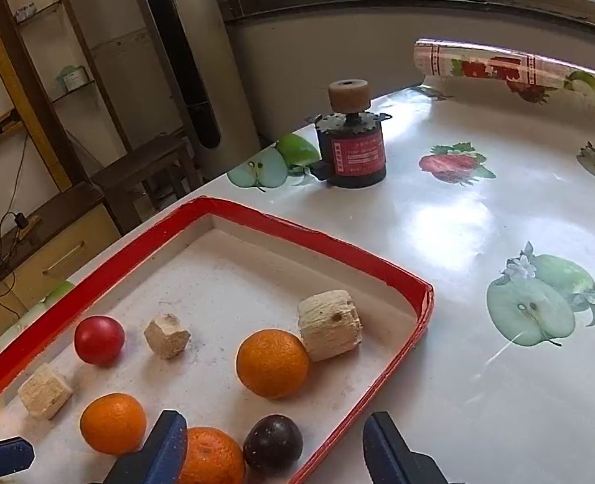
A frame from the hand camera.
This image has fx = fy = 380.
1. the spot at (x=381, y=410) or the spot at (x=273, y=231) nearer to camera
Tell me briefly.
The spot at (x=381, y=410) sits closer.
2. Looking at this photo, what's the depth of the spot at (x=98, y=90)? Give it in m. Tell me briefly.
The spot at (x=98, y=90) sits about 1.63 metres away.
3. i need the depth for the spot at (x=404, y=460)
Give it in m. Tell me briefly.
About 0.08 metres from the camera.
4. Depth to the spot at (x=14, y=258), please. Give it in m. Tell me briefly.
I'd say 1.36 metres.
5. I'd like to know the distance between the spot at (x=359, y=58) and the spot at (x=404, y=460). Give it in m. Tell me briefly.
Looks like 1.64 metres.
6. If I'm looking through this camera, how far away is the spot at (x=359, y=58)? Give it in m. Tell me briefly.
About 1.47 metres from the camera.
